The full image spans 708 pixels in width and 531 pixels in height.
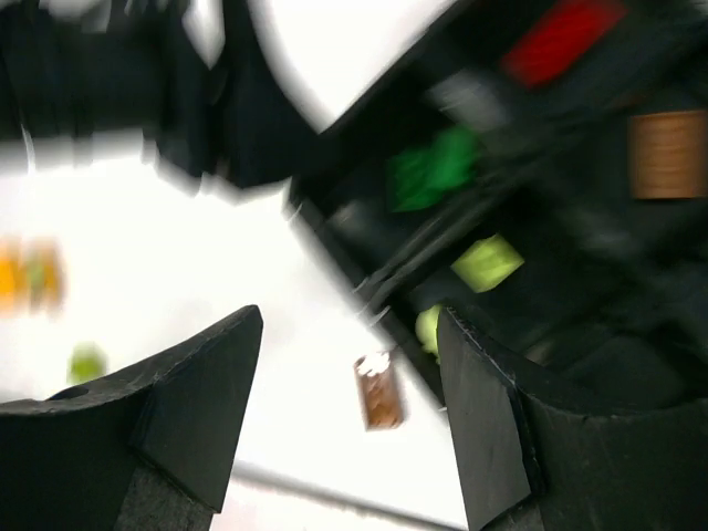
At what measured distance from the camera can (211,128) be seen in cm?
19.7

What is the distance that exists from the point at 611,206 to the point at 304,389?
0.314 metres

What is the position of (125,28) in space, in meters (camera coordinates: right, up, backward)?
(-0.097, 0.096, -0.176)

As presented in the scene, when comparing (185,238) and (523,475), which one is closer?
(523,475)

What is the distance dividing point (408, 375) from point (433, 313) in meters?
0.069

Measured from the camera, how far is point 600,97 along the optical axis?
0.888ft

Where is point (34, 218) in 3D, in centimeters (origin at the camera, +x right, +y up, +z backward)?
(-41.7, 5.7, -54.7)

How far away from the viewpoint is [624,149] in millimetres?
335

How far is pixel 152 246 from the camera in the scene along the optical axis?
19.08 inches

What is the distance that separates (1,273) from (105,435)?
1.856ft

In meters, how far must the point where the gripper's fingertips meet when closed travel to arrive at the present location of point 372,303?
0.184

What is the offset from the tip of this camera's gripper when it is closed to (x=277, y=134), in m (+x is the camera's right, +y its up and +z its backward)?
(-0.036, 0.081, -0.062)

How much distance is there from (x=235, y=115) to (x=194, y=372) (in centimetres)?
13.2

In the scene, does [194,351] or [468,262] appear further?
[468,262]

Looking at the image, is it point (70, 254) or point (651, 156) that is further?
point (70, 254)

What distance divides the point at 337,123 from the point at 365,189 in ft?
0.271

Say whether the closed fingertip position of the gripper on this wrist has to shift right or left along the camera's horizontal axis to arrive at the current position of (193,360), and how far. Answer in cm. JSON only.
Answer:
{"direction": "left", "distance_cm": 3.2}

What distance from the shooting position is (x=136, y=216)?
49.2 centimetres

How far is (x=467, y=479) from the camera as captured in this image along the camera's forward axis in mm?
104

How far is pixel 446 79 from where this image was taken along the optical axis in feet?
0.966

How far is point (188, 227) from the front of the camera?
468mm

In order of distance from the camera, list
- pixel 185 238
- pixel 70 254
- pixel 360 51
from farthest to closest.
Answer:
1. pixel 70 254
2. pixel 185 238
3. pixel 360 51

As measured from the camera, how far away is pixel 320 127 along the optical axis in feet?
0.764

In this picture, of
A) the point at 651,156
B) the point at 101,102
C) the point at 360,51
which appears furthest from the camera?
the point at 360,51

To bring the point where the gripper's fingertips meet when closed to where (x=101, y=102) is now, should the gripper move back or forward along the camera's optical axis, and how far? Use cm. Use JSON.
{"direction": "forward", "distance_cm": 1.9}

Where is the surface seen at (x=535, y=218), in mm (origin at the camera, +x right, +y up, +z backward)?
(141, 37, -353)

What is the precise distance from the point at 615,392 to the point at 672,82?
238mm
